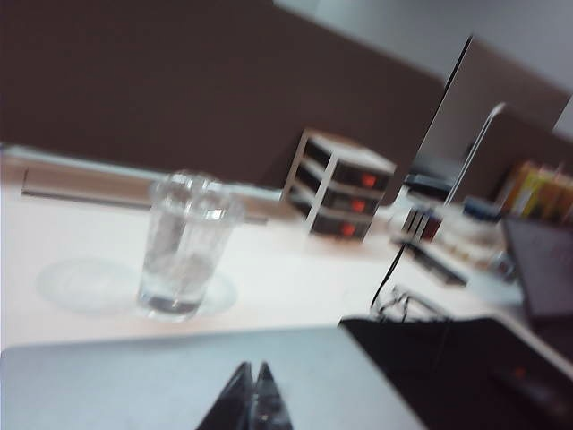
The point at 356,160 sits seventy-one centimetres from the camera.
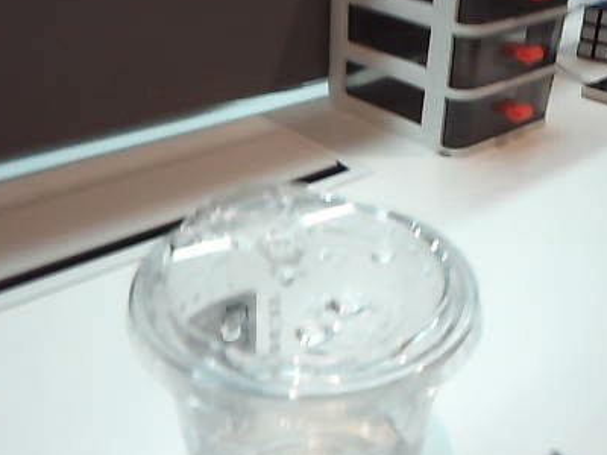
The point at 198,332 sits seventeen centimetres from the camera.
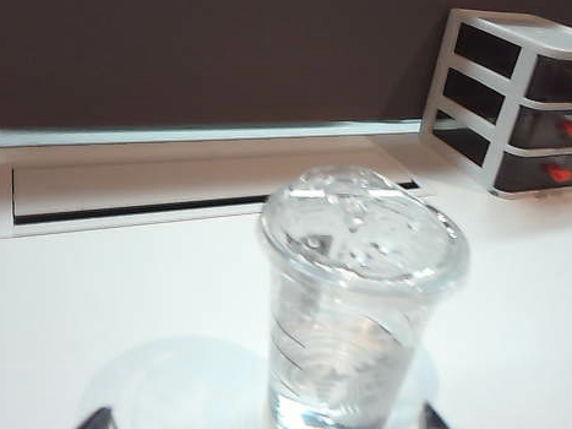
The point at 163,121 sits fifty-six centimetres from the camera.
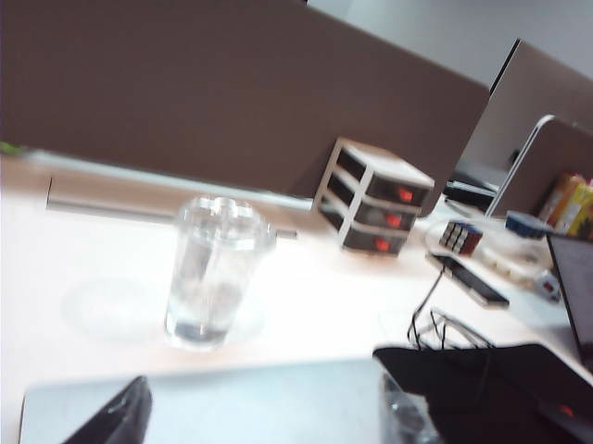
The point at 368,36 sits seventy-two centimetres from the camera.
